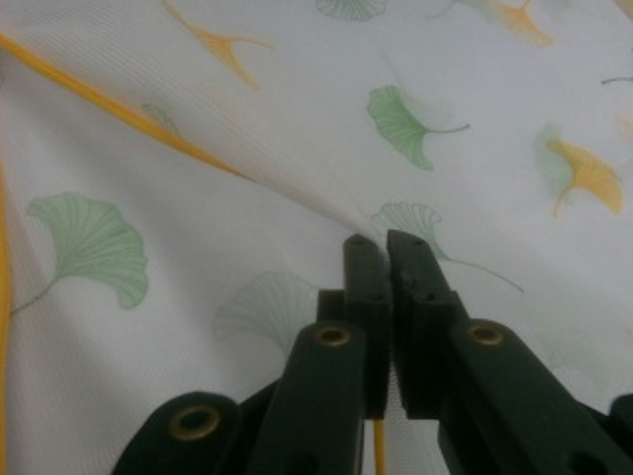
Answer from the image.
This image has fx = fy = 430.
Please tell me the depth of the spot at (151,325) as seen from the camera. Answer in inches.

Depth: 6.1 in.

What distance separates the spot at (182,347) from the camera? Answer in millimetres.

The spot at (182,347) sits about 154 mm away.

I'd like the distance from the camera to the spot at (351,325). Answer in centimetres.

That's 7.5 cm.

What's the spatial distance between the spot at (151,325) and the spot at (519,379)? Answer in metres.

Estimated: 0.129 m.

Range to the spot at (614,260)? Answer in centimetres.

Roughly 21.5 cm from the viewpoint.

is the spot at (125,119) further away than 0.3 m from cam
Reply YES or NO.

NO

